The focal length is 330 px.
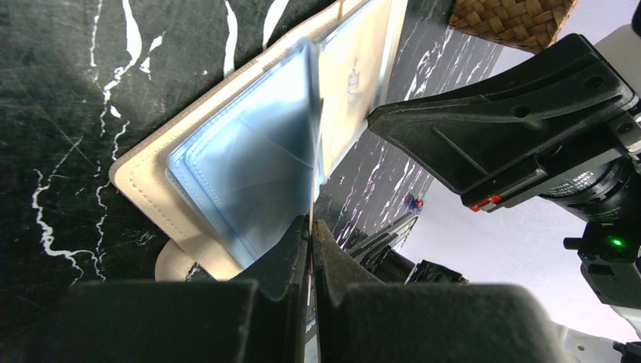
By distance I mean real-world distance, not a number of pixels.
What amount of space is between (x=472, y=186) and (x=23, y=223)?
0.220 m

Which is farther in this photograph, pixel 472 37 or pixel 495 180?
pixel 472 37

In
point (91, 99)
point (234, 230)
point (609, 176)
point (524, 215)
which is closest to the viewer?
point (91, 99)

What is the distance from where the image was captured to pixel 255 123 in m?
0.116

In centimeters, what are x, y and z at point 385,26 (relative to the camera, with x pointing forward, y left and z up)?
(16.2, -3.6, 7.9)

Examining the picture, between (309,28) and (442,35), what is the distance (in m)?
0.206

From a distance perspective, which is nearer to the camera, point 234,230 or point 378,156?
point 234,230

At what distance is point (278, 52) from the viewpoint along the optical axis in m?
0.114

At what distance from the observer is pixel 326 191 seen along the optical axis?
231 millimetres

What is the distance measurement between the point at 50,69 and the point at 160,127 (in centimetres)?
3.0

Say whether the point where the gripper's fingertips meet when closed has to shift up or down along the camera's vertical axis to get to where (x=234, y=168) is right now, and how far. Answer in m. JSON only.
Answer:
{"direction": "up", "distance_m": 0.024}

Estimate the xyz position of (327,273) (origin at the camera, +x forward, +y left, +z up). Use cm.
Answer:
(8.3, -0.3, -2.2)

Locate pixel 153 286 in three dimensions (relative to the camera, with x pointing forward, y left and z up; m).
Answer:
(0.033, 0.017, -0.011)

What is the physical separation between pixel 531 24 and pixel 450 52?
95 mm

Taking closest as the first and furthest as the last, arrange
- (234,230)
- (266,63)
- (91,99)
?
(91,99)
(266,63)
(234,230)

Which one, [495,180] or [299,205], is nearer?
[299,205]

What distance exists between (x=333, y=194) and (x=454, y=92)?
0.107 metres

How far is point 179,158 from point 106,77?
0.093ft

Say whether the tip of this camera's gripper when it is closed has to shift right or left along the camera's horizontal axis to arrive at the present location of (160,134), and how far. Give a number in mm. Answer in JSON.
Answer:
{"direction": "left", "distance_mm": 42}

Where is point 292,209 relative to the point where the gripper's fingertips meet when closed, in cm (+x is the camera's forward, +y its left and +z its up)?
(2.2, 0.9, 0.5)

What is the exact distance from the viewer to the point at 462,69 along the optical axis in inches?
16.88

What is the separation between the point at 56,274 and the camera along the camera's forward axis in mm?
89

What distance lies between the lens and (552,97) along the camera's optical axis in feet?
0.556

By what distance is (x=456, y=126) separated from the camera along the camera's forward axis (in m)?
0.193

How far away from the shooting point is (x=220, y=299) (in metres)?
0.032

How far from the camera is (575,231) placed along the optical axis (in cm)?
67.2

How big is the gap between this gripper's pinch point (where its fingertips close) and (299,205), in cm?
2.8
